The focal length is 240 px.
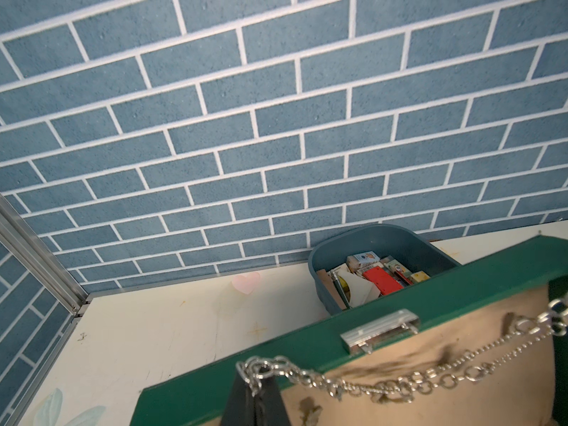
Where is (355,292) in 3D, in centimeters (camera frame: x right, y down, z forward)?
(9.5, 10.2, 33.3)

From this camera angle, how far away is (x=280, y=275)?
0.430m

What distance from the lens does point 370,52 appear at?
0.996 feet

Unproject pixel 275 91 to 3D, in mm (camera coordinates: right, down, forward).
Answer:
(-13, -140, 306)

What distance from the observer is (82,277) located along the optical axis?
0.440 metres

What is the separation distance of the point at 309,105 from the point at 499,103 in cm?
26.1

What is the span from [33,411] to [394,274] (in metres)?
0.542

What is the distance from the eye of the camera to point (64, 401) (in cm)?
28.2

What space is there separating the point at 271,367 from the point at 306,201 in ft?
1.057

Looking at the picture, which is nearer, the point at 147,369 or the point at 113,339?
the point at 147,369

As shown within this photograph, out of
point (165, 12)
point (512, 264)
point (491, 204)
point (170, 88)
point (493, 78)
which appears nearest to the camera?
point (512, 264)

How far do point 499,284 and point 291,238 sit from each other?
33.3 cm

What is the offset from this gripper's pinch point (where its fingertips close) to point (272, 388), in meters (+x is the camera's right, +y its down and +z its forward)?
(0.008, -0.005, -0.019)

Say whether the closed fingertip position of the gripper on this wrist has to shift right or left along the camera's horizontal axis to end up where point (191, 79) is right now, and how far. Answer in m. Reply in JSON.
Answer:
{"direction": "left", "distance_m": 0.101}

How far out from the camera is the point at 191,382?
0.316ft

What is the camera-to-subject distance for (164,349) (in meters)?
0.332

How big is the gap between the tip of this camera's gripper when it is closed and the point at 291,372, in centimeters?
1.5

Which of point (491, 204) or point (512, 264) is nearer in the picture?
point (512, 264)

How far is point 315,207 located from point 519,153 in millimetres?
312

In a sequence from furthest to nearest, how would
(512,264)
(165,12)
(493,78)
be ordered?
(493,78)
(165,12)
(512,264)

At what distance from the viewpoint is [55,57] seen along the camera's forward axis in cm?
25.7

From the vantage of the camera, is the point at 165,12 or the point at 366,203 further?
the point at 366,203

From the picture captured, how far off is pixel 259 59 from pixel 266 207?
19.4cm

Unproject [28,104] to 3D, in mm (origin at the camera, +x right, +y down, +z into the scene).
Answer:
(-331, -132, 277)

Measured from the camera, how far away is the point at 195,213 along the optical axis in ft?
1.276

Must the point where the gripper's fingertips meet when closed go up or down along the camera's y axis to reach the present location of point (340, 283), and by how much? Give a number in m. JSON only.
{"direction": "down", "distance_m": 0.040}

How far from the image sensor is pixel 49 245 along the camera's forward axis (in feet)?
1.288
